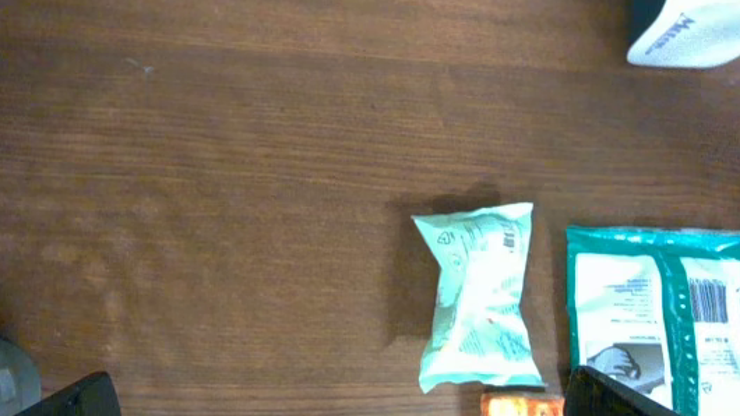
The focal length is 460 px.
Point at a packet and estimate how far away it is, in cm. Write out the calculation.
Location: (478, 240)
Endpoints: (470, 213), (480, 382)
Apparent span = √((480 − 470)² + (382 − 213)²) = 169 px
Physical span ≈ 11.0 cm
Depth = focal length × physical span ÷ apparent span = 460 × 11.0 ÷ 169 = 29.9 cm
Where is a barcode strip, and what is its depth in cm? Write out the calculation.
Location: (708, 289)
Endpoints: (707, 279), (707, 321)
Apparent span = 321 − 279 = 42 px
Physical span ≈ 3.0 cm
Depth = focal length × physical span ÷ apparent span = 460 × 3.0 ÷ 42 = 32.9 cm
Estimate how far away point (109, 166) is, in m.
0.33
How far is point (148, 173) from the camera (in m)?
0.33
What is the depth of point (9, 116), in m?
0.33
